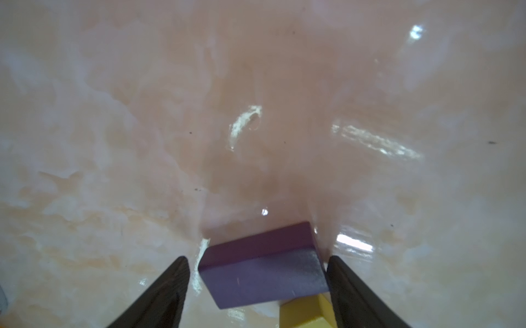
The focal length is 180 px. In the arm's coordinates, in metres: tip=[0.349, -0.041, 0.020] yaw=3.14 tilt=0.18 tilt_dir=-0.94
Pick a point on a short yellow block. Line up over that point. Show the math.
Short yellow block: at (307, 312)
Going straight down, the gripper lands at: (260, 264)
Gap right in the image ~ 0.026 m
Gap up in the image ~ -0.027 m
Image right, in the arm's axes = (cos(yaw), sin(yaw)) = (cos(3.14), sin(3.14)) = (-1.000, 0.002)
Image up, in the arm's axes = (-sin(yaw), cos(yaw)) = (-0.002, -1.000)
Move = gap right * image right + gap up * image up = 0.026 * (-1.000, 0.002) + (-0.027) * (-0.002, -1.000) = (-0.026, 0.027) m
Goal = tip + move = (0.349, -0.041) + (-0.026, 0.027) = (0.323, -0.014) m
Length of the move = sqrt((-0.026)**2 + 0.027**2) = 0.037 m
Lined up to begin with (within 0.02 m)? 0.037 >= 0.02, so no
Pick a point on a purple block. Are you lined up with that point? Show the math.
Purple block: at (267, 267)
Going straight down, the gripper lands at: (260, 264)
Gap right in the image ~ 0.004 m
Gap up in the image ~ 0.005 m
Image right, in the arm's axes = (cos(yaw), sin(yaw)) = (cos(3.14), sin(3.14)) = (-1.000, 0.002)
Image up, in the arm's axes = (-sin(yaw), cos(yaw)) = (-0.002, -1.000)
Move = gap right * image right + gap up * image up = 0.004 * (-1.000, 0.002) + 0.005 * (-0.002, -1.000) = (-0.004, -0.005) m
Goal = tip + move = (0.349, -0.041) + (-0.004, -0.005) = (0.345, -0.046) m
Length of the move = sqrt((-0.004)**2 + (-0.005)**2) = 0.006 m
Lined up (within 0.02 m)? 0.006 < 0.02, so yes
